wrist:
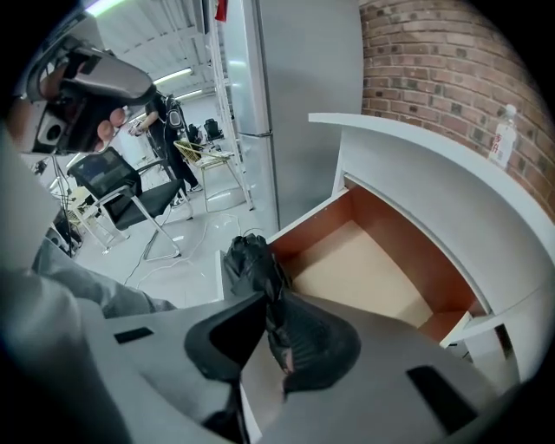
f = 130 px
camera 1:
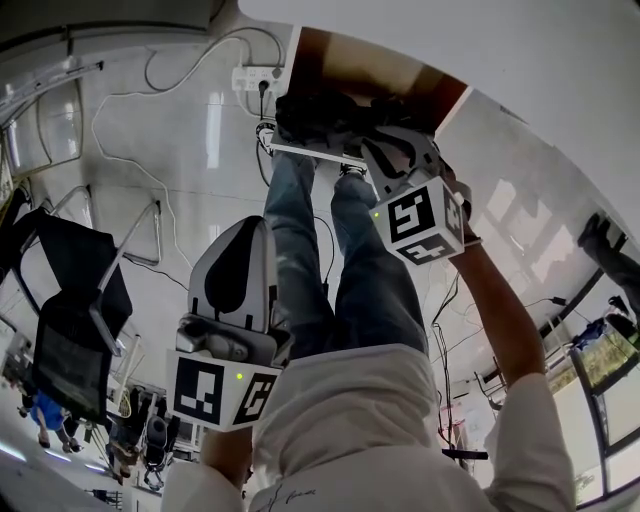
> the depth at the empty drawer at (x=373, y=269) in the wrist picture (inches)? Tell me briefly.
Estimated at 8.5 in.
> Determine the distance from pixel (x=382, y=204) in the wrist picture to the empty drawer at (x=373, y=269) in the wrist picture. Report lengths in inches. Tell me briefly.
I'd say 5.2 in.
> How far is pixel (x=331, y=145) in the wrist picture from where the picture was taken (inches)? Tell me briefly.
It's 21.1 in away.
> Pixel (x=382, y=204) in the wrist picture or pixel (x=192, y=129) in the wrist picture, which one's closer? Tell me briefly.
Pixel (x=382, y=204) in the wrist picture is in front.
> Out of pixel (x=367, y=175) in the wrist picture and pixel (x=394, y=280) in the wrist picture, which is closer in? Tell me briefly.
The nearer one is pixel (x=367, y=175) in the wrist picture.
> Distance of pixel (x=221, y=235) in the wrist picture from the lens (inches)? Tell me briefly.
Looks like 40.7 in.
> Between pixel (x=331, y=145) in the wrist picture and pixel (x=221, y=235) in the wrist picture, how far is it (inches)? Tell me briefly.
Around 38.7 in, point to point.
